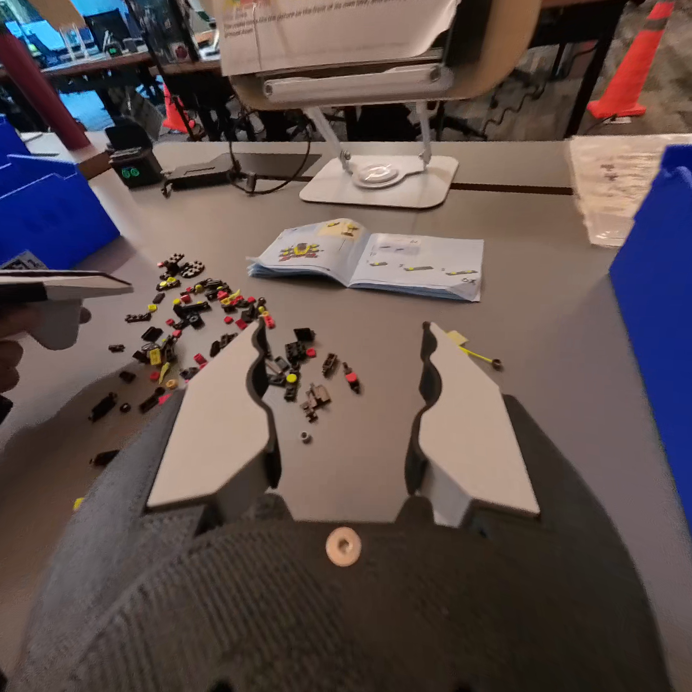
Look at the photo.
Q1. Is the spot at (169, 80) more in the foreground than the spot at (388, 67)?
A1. no

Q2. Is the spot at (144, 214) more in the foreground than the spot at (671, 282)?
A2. no

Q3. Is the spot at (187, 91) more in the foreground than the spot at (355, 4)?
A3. no

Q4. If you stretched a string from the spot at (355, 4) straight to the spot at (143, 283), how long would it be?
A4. 38.1 cm

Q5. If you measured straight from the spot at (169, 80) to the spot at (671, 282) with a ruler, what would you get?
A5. 256.9 cm

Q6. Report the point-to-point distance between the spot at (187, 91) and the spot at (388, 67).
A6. 221.2 cm

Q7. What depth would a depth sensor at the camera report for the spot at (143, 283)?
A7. 37.7 cm

